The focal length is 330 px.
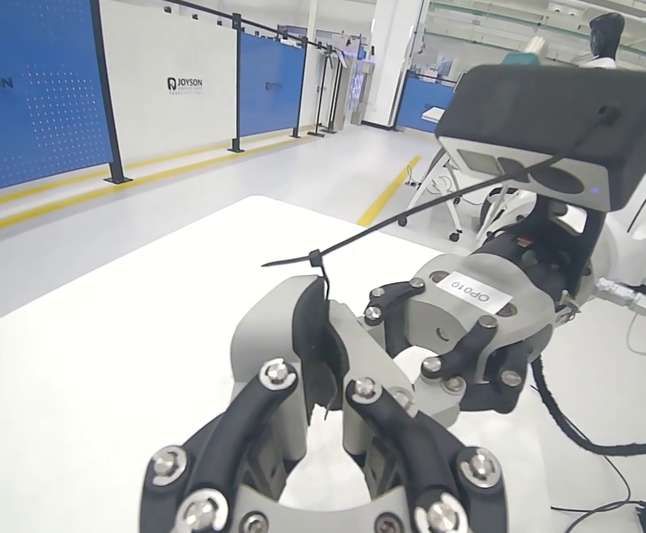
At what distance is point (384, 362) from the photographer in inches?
4.02

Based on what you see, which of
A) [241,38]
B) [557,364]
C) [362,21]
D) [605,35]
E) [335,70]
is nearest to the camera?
[557,364]

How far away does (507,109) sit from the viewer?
11.5 cm

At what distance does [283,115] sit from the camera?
390.2 centimetres

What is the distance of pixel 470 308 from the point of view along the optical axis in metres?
0.16

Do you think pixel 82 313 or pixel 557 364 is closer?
pixel 82 313

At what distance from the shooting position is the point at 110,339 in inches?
13.64

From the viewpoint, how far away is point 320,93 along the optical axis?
4.54 m

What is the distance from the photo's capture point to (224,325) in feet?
1.30

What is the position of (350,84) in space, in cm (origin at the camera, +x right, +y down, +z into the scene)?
(40.1, -272.1, 508.0)

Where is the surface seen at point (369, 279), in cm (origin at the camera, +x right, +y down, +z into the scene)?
(7.9, 2.3, 54.7)

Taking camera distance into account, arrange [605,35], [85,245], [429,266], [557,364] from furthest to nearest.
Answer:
[605,35] > [85,245] > [557,364] > [429,266]

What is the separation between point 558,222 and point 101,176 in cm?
280.4

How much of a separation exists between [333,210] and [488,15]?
15.933 feet

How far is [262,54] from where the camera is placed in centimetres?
327.9

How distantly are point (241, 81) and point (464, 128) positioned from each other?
354.6cm

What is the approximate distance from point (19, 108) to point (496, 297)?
236.8 centimetres

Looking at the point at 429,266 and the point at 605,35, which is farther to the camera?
the point at 605,35

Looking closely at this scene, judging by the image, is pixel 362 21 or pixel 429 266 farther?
pixel 362 21

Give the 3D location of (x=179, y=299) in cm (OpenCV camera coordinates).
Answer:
(-19.1, 4.4, 42.6)

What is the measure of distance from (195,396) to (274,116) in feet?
12.91

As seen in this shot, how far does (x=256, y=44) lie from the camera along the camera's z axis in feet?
10.36

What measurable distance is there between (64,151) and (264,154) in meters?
1.92
